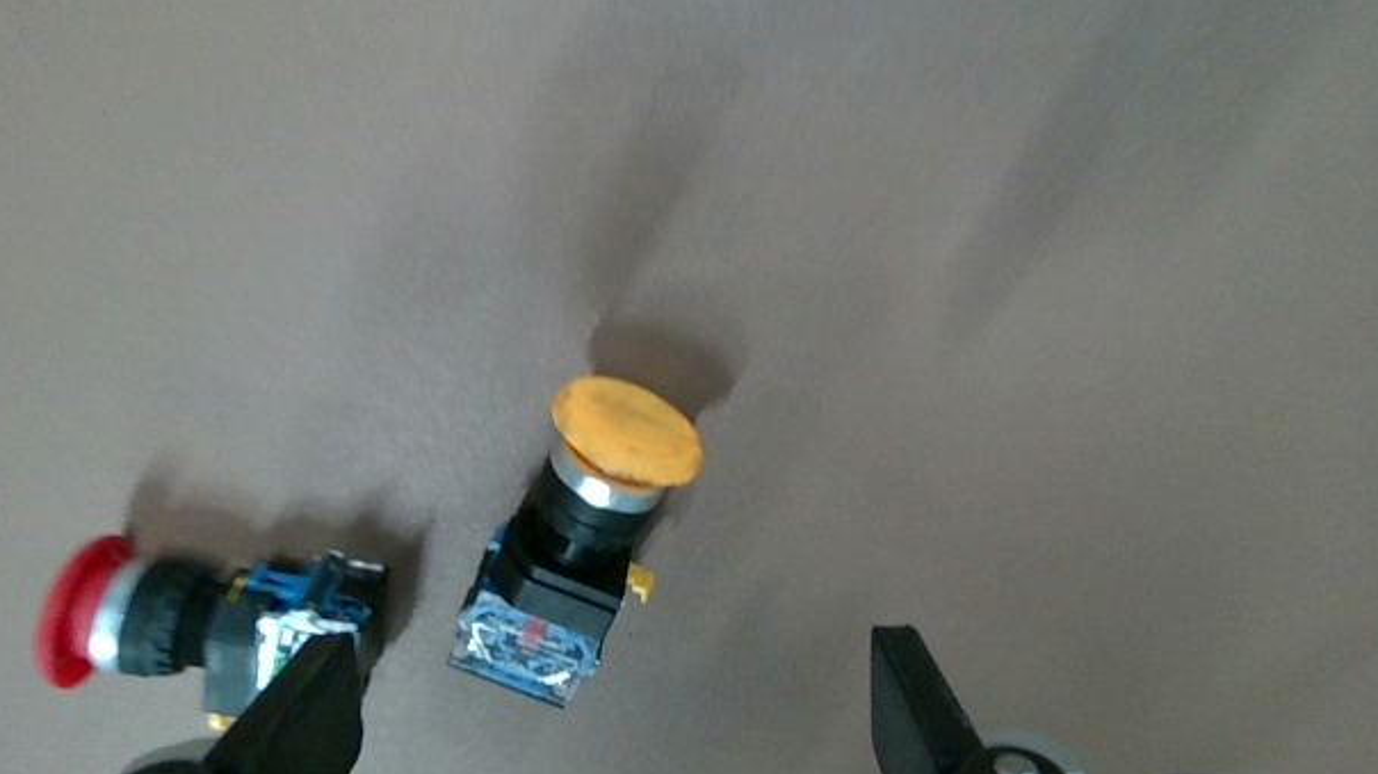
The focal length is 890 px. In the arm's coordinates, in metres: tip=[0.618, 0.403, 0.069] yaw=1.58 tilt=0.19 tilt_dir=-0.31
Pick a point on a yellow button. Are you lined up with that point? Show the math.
Yellow button: pixel (578, 528)
Spot straight below the gripper: (637, 522)
Gap right in the picture ≈ -0.013 m
Gap up in the picture ≈ -0.001 m
Picture right, in the arm's axes = (cos(yaw), sin(yaw)) = (cos(1.58), sin(1.58)) = (-0.009, 1.000)
Picture up, in the arm's axes = (-sin(yaw), cos(yaw)) = (-1.000, -0.009)
Move = gap right × picture right + gap up × picture up = -0.013 × (-0.009, 1.000) + (-0.001) × (-1.000, -0.009) = (0.001, -0.013) m
New position = tip + move = (0.618, 0.403) + (0.001, -0.013) = (0.619, 0.390) m
Length of the move = √(0.001² + (-0.013)²) = 0.013 m
Lined up (within 0.02 m)? 0.013 < 0.02, so yes
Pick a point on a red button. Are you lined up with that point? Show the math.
Red button: pixel (188, 610)
Spot straight below the gripper: (637, 522)
Gap right in the picture ≈ -0.115 m
Gap up in the picture ≈ -0.029 m
Picture right, in the arm's axes = (cos(yaw), sin(yaw)) = (cos(1.58), sin(1.58)) = (-0.009, 1.000)
Picture up, in the arm's axes = (-sin(yaw), cos(yaw)) = (-1.000, -0.009)
Move = gap right × picture right + gap up × picture up = -0.115 × (-0.009, 1.000) + (-0.029) × (-1.000, -0.009) = (0.030, -0.115) m
New position = tip + move = (0.618, 0.403) + (0.030, -0.115) = (0.648, 0.288) m
Length of the move = √(0.030² + (-0.115)²) = 0.119 m
Lined up (within 0.02 m)? 0.119 ≥ 0.02, so no
